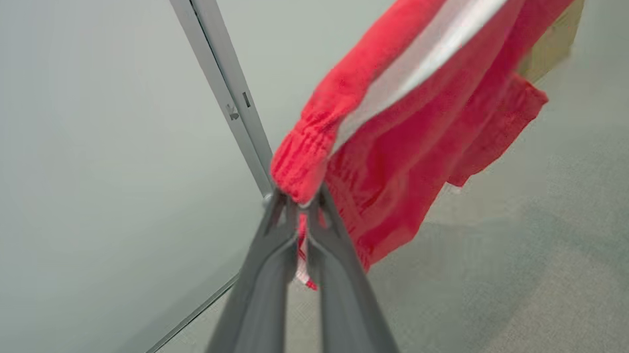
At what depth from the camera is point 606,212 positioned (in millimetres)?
393

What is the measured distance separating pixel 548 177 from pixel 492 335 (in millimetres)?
231

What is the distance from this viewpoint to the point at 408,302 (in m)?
0.371

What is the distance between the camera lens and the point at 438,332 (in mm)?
347

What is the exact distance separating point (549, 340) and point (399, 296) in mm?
146

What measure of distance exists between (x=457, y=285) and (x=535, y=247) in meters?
0.103

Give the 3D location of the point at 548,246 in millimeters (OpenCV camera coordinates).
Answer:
(267, 80, 384)

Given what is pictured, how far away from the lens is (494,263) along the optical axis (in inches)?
15.09

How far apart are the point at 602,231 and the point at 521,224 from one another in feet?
0.271

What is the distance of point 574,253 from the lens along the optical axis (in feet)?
1.223

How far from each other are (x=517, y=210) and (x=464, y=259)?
0.098m

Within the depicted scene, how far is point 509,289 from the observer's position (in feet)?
1.191

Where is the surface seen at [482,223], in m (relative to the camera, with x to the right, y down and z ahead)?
(0.209, 0.059, 0.418)

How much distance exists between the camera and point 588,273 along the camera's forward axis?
35.7cm

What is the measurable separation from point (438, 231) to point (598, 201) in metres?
0.192

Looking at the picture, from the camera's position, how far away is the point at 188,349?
39.9 centimetres

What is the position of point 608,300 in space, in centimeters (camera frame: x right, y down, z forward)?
(29.9, 12.7, 33.8)

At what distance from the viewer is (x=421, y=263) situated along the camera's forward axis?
399mm
